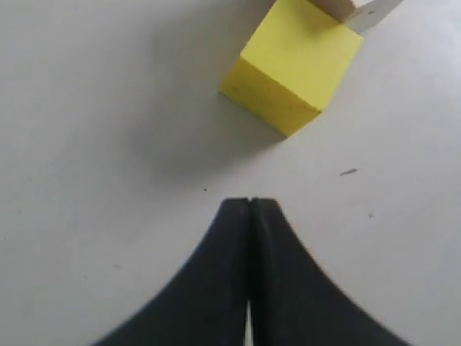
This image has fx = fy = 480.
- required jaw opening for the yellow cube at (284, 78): 6cm
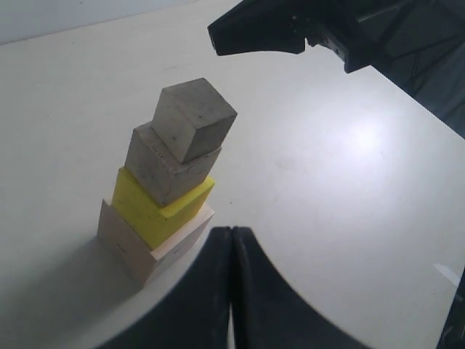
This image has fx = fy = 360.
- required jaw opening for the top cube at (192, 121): 5cm
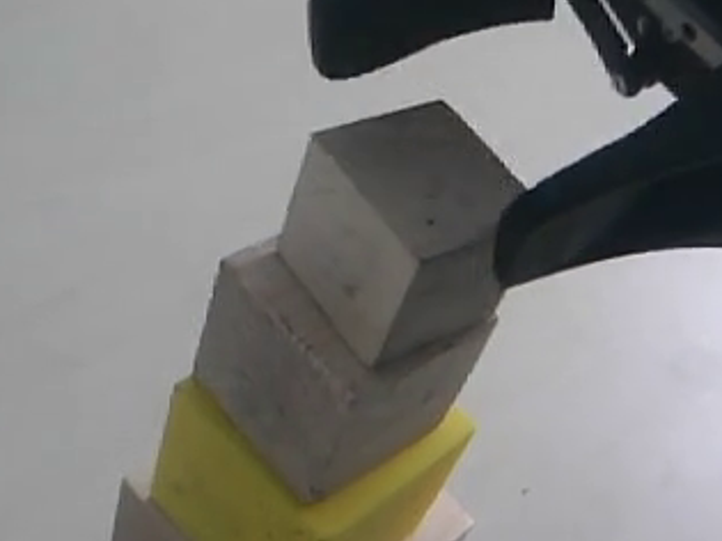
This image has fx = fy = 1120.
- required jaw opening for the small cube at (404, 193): 5cm
